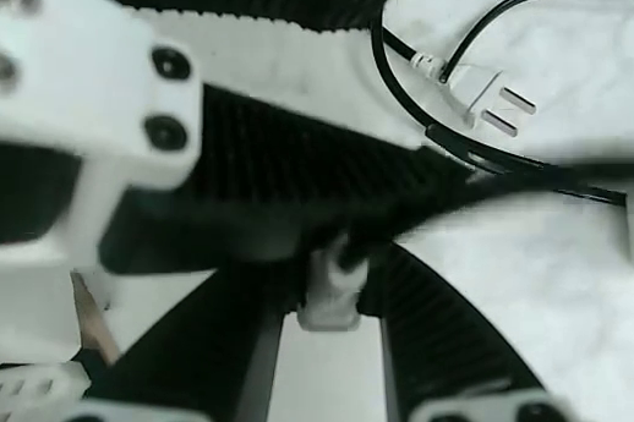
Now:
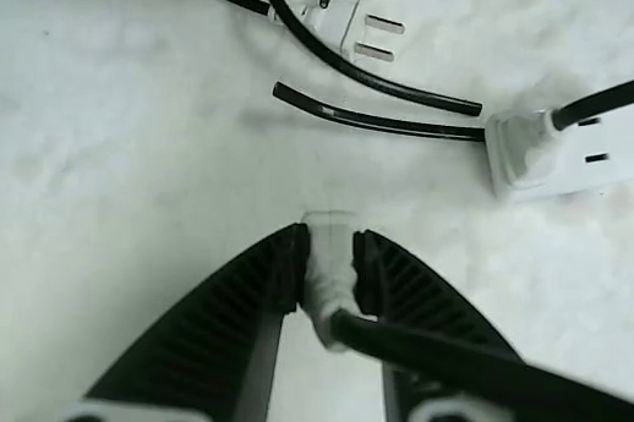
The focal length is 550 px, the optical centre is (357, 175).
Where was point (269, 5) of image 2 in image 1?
[414, 52]
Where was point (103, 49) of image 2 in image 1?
[265, 78]
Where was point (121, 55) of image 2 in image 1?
[281, 85]
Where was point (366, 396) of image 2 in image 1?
out of view
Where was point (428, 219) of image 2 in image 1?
[561, 276]
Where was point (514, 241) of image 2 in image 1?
out of view
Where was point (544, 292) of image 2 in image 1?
out of view
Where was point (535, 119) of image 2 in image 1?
out of view
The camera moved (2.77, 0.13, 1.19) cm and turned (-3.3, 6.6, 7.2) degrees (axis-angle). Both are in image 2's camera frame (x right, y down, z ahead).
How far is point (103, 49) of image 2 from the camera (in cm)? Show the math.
In image 1: (265, 78)
Lens distortion: small
Corrected for the turn = (265, 78) rotated by (3.3, -6.6, -7.2) degrees = (183, 59)
Disparity in x = 183 - 103 = 80 px
Pixels from centre = 183 - 357 = -174 px
Depth = (focal length * move right - pixels from centre * move ahead) / disparity = (550 * 2.77 - (-174) * 1.19) / 80 = (1523.5 - (-207.06)) / 80 = 1730.56 / 80 = 21.6 cm
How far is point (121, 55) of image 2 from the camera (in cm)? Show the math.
In image 1: (281, 85)
Lens distortion: small
Corrected for the turn = (281, 85) rotated by (3.3, -6.6, -7.2) degrees = (201, 64)
Disparity in x = 201 - 121 = 80 px
Pixels from centre = 201 - 357 = -156 px
Depth = (focal length * move right - pixels from centre * move ahead) / disparity = (550 * 2.77 - (-156) * 1.19) / 80 = (1523.5 - (-185.64)) / 80 = 1709.14 / 80 = 21.4 cm
